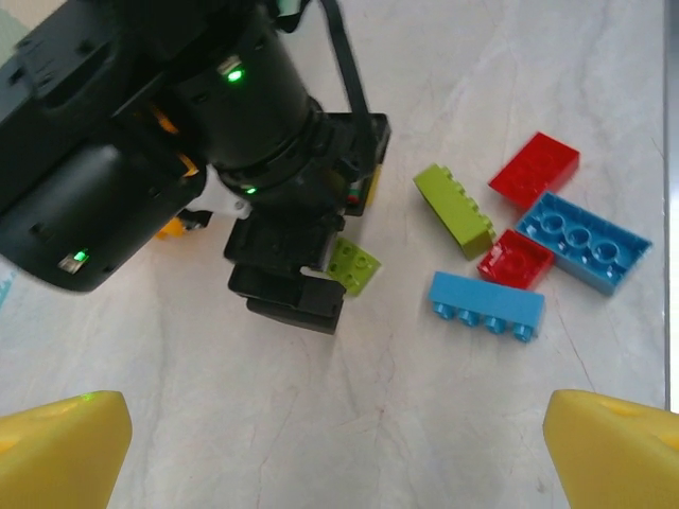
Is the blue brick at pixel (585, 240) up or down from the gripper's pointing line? In the gripper frame, the vertical direction toward the blue brick at pixel (585, 240) is down.
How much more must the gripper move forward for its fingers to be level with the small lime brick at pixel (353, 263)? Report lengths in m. 0.213 m in the pointing direction.
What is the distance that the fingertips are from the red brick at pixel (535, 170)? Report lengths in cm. 23.3 cm.
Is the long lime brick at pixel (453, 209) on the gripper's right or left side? Pretty sure it's right.
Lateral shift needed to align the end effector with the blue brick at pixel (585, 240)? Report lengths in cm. Roughly 14.8 cm to the right for the blue brick at pixel (585, 240).
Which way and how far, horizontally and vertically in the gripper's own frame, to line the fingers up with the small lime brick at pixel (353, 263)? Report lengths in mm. The sideways and vertical offset from the gripper's axis to the small lime brick at pixel (353, 263) is 15 mm to the right and 71 mm down.
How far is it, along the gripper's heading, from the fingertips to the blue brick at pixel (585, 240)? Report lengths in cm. It's 15.4 cm.
